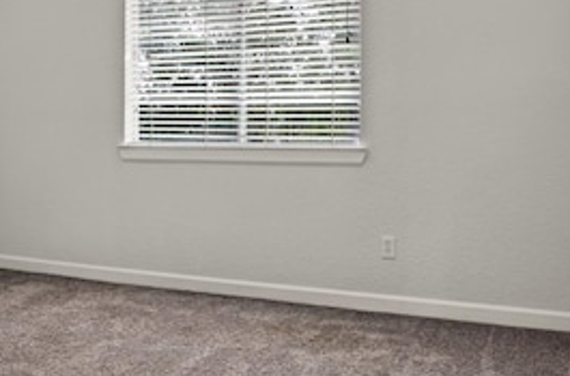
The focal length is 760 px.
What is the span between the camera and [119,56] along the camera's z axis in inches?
182

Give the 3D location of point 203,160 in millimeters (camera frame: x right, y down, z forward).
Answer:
(-490, -166, 4474)

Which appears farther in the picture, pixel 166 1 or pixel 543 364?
pixel 166 1

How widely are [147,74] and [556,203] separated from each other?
2.36 m

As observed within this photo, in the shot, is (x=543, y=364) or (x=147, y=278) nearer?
(x=543, y=364)

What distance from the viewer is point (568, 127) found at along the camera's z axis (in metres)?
3.87

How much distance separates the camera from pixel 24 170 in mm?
4858

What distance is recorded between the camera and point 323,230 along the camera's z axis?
4.25 metres

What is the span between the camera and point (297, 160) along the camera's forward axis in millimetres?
4270

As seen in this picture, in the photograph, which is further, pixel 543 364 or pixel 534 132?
pixel 534 132

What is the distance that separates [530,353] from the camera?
347cm

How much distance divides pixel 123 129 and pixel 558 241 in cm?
245

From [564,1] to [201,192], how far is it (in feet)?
6.86

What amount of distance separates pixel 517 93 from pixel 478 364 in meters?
1.38

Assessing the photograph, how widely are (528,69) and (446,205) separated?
2.47ft

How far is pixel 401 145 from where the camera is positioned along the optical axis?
412 centimetres

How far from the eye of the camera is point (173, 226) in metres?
4.55

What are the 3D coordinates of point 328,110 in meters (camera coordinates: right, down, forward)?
(0.22, -0.43, 4.28)

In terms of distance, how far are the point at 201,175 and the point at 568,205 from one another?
1.90 metres

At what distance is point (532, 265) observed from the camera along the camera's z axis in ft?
12.9

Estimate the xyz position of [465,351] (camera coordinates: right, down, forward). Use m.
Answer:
(0.74, 0.69, 3.46)
